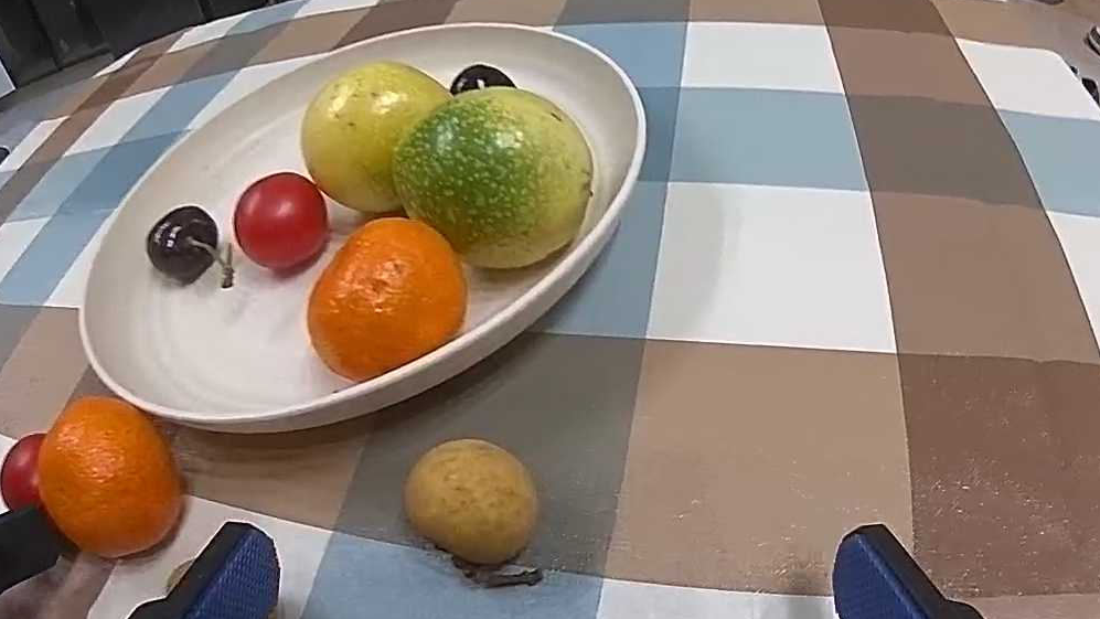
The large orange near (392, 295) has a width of 4 cm.
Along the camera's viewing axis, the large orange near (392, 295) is 16 cm out.
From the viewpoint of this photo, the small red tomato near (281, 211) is 20 cm away.
